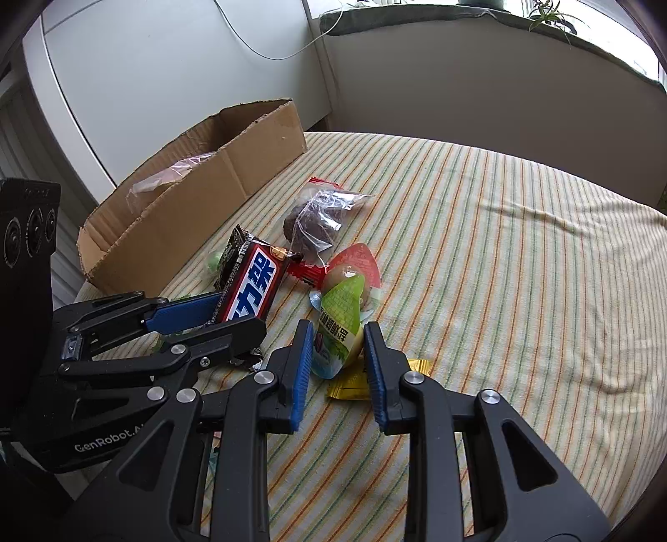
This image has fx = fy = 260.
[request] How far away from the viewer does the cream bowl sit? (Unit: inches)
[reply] I can't answer that: there isn't a cream bowl in the photo.
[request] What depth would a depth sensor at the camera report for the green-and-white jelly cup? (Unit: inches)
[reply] about 4.3 in
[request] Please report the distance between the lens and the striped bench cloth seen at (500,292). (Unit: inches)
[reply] about 5.0 in
